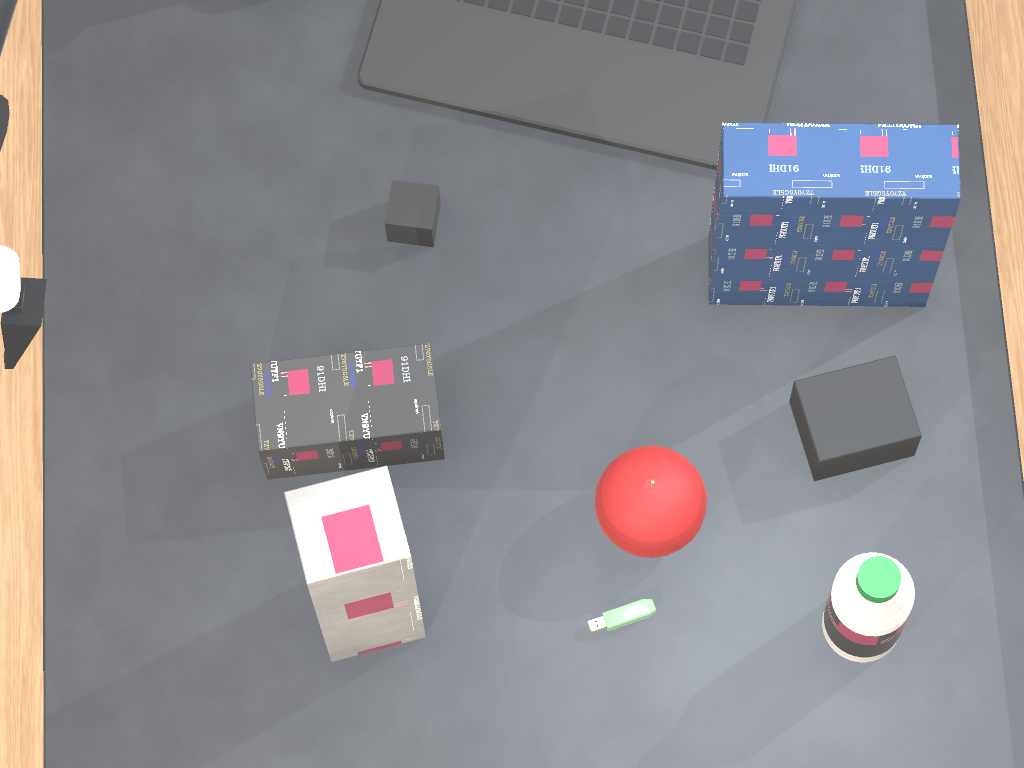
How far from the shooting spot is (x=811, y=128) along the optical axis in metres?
2.005

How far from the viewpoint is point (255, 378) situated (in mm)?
2098

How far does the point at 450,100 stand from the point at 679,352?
0.881ft

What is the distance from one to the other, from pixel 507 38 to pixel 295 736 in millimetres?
571

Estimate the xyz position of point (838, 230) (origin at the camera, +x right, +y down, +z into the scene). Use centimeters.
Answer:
(23.1, -10.9, 204.3)

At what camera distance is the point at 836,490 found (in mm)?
2136

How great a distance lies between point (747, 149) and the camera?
2.000m

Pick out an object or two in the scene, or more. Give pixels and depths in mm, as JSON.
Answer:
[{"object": "bottle", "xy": [868, 607], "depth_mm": 1996}, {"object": "plug", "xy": [623, 615], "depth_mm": 2096}]

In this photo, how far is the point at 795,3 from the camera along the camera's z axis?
225.8 centimetres

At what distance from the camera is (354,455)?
211.5cm

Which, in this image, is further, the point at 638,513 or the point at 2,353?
the point at 2,353

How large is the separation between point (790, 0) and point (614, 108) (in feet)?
0.545

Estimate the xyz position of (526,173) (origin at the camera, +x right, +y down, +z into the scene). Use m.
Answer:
(0.011, -0.162, 2.225)

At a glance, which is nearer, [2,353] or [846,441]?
[846,441]

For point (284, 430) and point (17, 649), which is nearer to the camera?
point (284, 430)

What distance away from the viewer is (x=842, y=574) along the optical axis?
6.615ft

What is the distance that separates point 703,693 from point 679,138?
434mm

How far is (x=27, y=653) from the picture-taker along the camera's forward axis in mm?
3026
